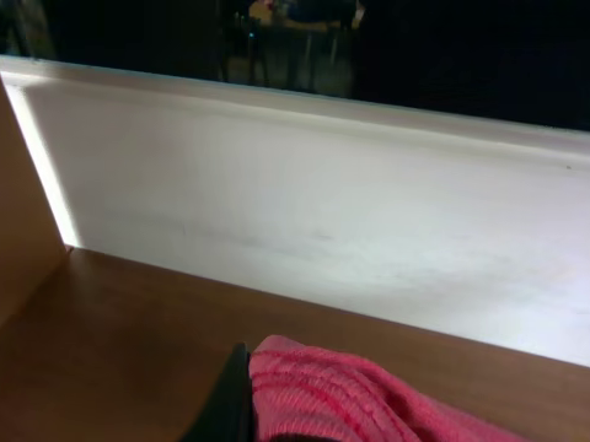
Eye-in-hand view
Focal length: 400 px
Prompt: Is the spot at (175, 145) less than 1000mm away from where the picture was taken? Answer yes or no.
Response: yes

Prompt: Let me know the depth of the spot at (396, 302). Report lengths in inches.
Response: Depth: 28.8in.

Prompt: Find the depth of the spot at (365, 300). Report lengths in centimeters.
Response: I'd estimate 74.4cm.

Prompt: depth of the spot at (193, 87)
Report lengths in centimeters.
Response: The depth is 58.3cm.

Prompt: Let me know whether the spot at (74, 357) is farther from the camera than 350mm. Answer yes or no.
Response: yes

